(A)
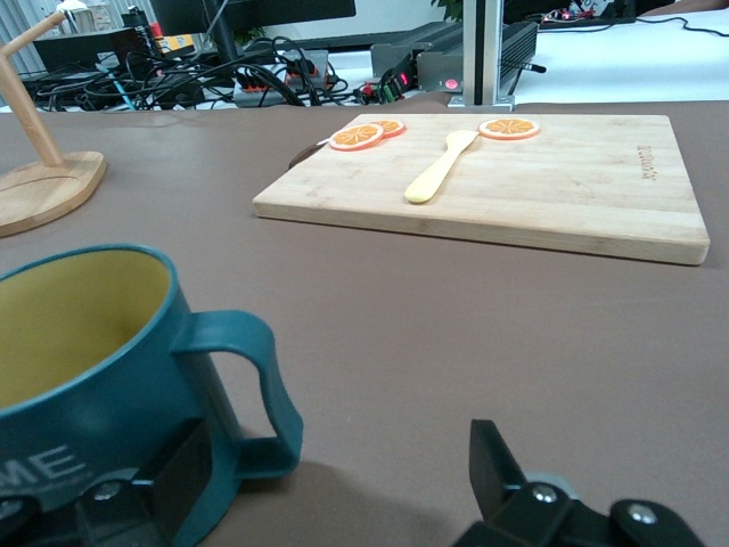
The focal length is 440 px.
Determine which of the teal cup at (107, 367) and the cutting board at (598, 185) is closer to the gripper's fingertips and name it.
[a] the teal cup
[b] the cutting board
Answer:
[a] the teal cup
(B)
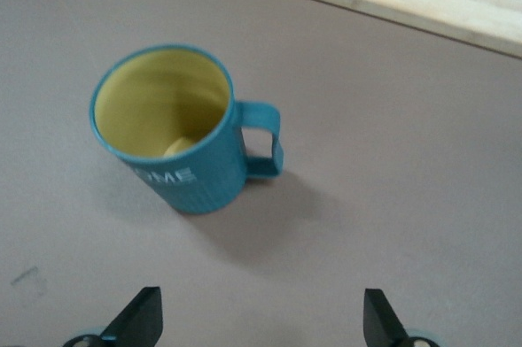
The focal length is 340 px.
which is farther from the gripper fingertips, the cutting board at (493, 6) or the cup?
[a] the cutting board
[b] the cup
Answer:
[a] the cutting board
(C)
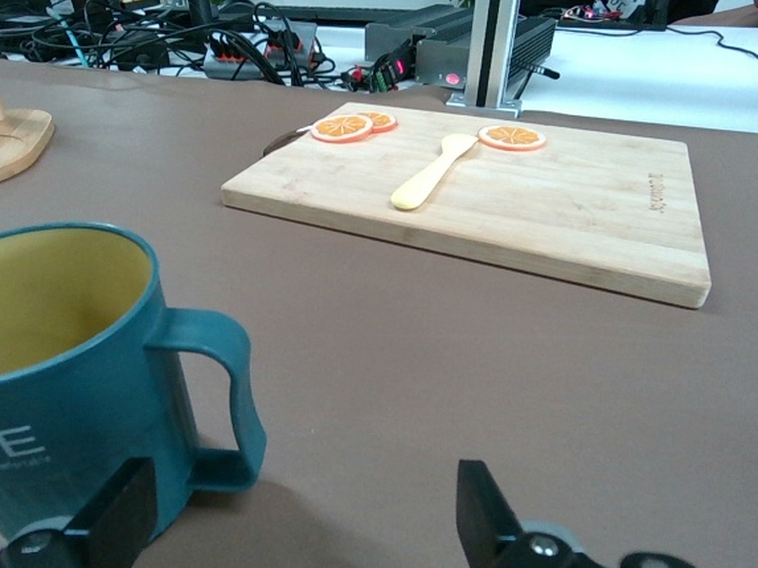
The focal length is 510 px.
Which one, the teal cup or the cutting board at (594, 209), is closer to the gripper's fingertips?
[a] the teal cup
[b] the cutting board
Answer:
[a] the teal cup
